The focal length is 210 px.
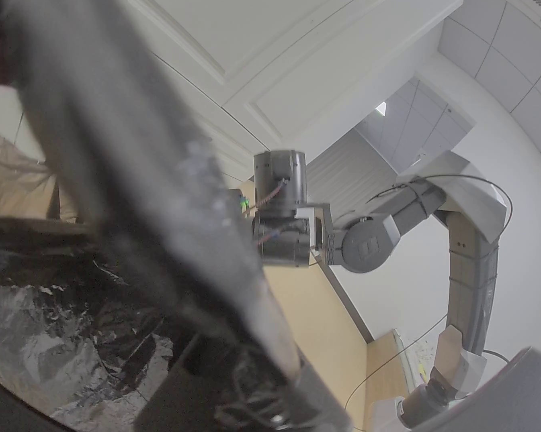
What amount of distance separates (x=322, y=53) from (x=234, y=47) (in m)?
0.30

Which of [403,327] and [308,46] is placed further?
[403,327]

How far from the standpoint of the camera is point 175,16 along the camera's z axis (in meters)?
0.25

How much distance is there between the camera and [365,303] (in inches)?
80.99

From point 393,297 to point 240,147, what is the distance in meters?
2.15

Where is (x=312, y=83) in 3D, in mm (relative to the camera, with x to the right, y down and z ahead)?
(151, -431, 604)

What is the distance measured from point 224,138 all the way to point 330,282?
198.9 cm

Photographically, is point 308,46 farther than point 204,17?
Yes

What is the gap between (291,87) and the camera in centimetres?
57.3

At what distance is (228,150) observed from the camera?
0.67 meters

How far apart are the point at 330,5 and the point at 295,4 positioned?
119 mm

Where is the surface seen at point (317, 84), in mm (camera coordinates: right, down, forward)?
(170, -436, 619)

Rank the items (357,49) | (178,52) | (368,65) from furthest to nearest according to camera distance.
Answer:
(368,65) > (357,49) > (178,52)

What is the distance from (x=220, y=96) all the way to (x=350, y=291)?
222.1 cm

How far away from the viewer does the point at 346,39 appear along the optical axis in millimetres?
494

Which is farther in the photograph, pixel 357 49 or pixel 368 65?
pixel 368 65

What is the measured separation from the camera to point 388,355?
1.55 meters

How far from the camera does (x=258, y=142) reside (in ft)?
2.38

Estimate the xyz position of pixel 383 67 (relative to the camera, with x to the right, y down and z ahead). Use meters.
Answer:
(0.514, -0.621, 0.718)

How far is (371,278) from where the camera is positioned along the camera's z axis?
2079 mm

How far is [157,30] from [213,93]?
0.21 m

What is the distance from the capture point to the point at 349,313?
6.780 feet

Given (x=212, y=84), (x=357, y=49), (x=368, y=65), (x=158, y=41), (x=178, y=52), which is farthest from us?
(x=368, y=65)
